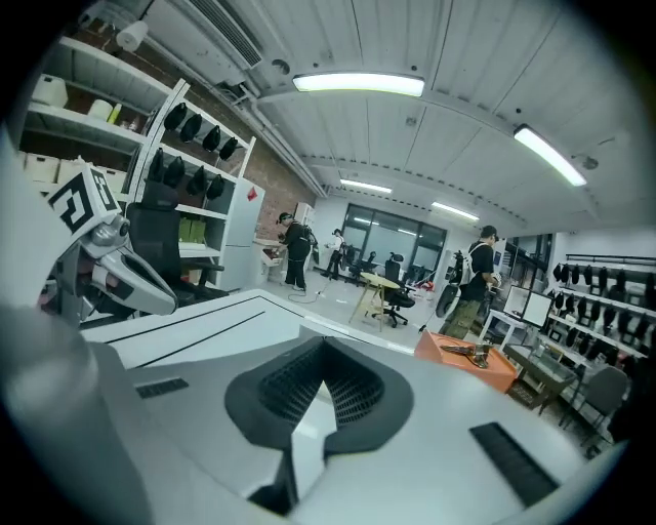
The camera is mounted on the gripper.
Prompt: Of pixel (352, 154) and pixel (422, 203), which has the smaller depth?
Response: Pixel (352, 154).

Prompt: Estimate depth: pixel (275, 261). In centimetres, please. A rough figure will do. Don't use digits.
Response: Two hundred fifty-three centimetres.

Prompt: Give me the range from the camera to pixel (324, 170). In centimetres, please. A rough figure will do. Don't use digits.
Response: Three hundred seventy-one centimetres.

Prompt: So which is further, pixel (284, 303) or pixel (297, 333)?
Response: Pixel (284, 303).

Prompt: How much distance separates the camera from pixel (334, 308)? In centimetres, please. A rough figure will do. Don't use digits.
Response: Two hundred forty-nine centimetres.

